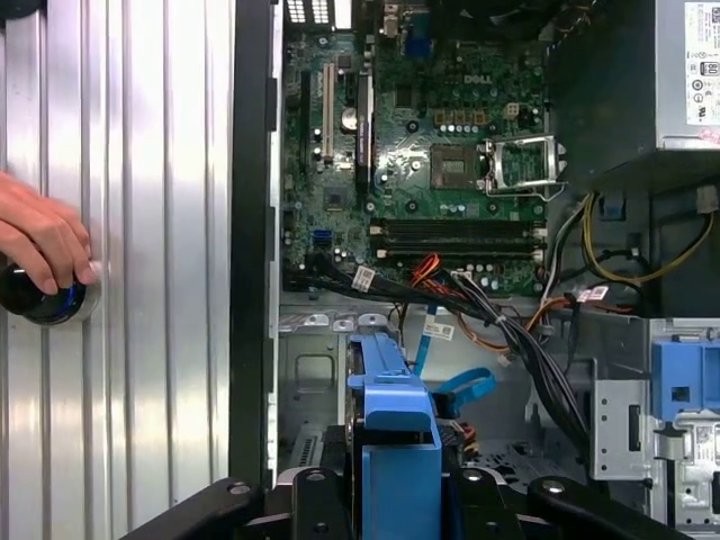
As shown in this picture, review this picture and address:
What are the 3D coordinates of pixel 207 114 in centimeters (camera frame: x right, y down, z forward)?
(-14.5, -15.6, 43.0)

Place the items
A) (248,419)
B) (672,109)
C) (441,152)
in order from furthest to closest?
(441,152)
(672,109)
(248,419)

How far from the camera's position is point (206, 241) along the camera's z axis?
1.412ft

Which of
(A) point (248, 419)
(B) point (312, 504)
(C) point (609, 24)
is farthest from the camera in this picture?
(C) point (609, 24)

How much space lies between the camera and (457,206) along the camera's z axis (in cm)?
41.3

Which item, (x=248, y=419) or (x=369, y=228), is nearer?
(x=248, y=419)

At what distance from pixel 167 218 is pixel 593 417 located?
39.3 centimetres

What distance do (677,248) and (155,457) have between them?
20.60 inches

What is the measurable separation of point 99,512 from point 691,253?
590 mm

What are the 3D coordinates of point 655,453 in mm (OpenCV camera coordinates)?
(182, 109, 270)

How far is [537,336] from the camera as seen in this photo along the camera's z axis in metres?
0.39

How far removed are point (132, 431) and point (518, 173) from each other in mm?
442

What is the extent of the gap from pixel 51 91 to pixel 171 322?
25.3 centimetres

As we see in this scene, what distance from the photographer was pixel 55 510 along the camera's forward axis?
42.3 cm

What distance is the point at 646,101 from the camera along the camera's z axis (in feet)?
0.94

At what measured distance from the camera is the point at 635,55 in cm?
30.1

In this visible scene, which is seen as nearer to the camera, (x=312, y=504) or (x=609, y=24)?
(x=312, y=504)

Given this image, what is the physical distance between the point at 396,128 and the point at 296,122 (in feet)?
0.31

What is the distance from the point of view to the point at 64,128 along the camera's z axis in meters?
0.43

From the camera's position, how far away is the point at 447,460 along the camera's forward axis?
0.401 ft

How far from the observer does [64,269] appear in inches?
15.08

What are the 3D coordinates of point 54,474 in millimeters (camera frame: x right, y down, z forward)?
(-290, 191, 423)

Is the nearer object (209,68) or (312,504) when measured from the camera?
(312,504)
